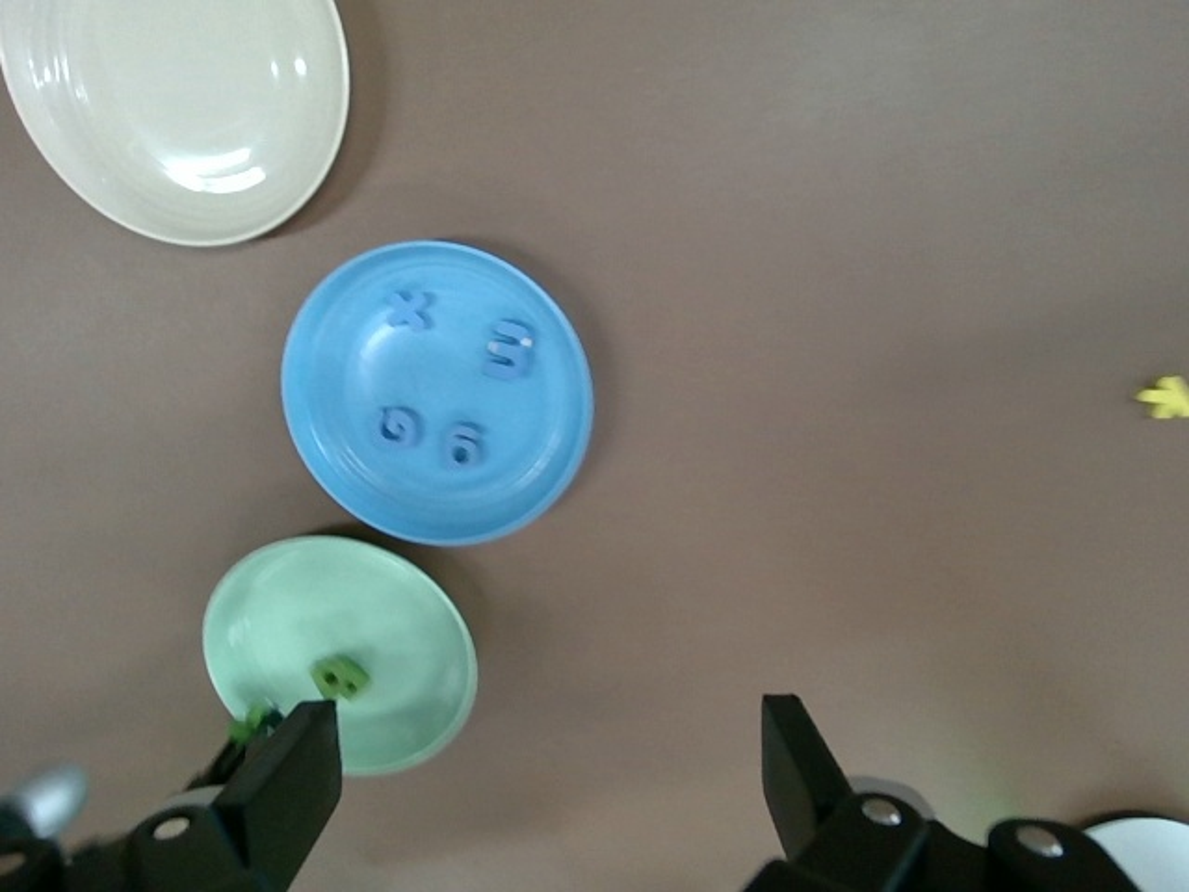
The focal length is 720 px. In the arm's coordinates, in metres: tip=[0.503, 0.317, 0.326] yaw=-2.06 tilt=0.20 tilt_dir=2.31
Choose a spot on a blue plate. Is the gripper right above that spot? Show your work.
Blue plate: pixel (439, 394)
Going straight down, the gripper lands at: (610, 391)
Error right in the image ~ -0.113 m
Error up in the image ~ -0.001 m
Image right, in the arm's axes = (cos(yaw), sin(yaw)) = (cos(-2.06), sin(-2.06)) = (-0.470, -0.883)
Image up, in the arm's axes = (-sin(yaw), cos(yaw)) = (0.883, -0.470)
Move = error right * image right + error up * image up = -0.113 * (-0.470, -0.883) + (-0.001) * (0.883, -0.470) = (0.052, 0.100) m
Target = tip + move = (0.503, 0.317) + (0.052, 0.100) = (0.555, 0.417) m
Length of the move = sqrt(0.052**2 + 0.100**2) = 0.113 m
Lined up (within 0.02 m)? 0.113 >= 0.02, so no
